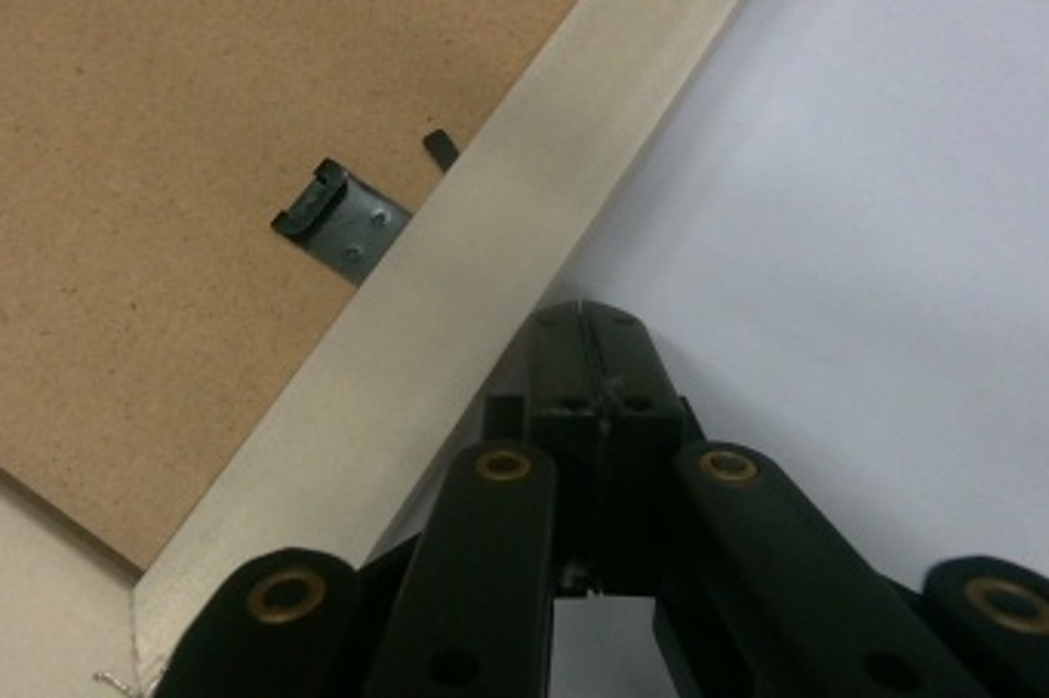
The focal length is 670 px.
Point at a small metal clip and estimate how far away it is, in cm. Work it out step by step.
Position in the image: (336, 219)
Opposite edges: (316, 256), (365, 185)
Apparent size = sqrt((365 - 316)^2 + (256 - 185)^2) = 86 px
True size ≈ 1.8 cm
Depth = focal length * true size / apparent size = 670 * 1.8 / 86 = 14.0 cm
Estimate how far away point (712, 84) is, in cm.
12.5
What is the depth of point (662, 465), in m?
0.08
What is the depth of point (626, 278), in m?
0.11
